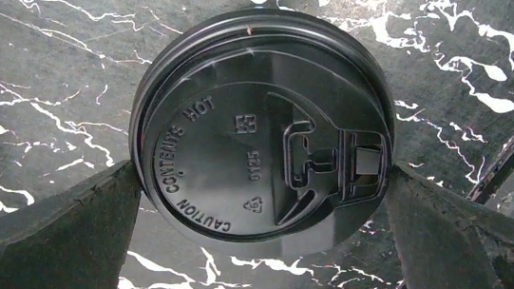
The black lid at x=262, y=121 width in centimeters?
8.1
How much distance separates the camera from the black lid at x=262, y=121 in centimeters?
12.2
